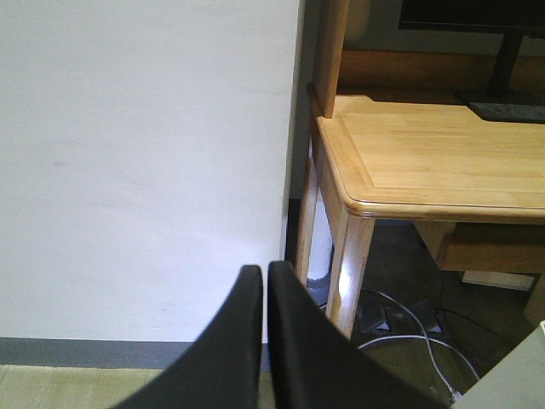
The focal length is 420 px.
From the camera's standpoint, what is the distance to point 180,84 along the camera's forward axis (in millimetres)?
748

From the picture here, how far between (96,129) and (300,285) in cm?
77.1

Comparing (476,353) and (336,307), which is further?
(476,353)

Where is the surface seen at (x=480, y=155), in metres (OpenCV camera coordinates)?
(0.341, -0.049, 0.671)

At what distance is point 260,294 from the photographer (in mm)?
97

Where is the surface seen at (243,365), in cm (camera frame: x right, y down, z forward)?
(-0.3, 2.9, 7.0)

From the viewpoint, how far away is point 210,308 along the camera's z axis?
1022mm

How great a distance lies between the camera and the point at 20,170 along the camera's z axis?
0.833m

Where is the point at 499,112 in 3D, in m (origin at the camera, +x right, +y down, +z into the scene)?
(0.457, -0.143, 0.829)

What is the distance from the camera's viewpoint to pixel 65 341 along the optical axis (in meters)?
1.068

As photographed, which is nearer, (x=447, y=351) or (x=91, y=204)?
(x=91, y=204)

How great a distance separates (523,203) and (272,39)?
0.447 meters

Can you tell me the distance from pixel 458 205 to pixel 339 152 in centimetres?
19.3

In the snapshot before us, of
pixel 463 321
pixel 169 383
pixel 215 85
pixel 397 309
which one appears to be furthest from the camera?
pixel 397 309

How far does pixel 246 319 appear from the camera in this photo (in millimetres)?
86

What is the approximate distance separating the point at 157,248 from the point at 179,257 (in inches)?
2.09

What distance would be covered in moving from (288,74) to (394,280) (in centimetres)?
100.1

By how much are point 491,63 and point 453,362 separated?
2.439ft

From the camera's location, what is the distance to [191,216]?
0.888 meters

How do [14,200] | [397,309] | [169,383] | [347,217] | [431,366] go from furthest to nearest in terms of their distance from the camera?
[397,309]
[431,366]
[14,200]
[347,217]
[169,383]

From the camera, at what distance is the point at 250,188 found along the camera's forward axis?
0.855 metres

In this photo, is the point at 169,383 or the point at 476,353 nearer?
the point at 169,383

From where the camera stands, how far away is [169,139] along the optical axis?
0.801 m
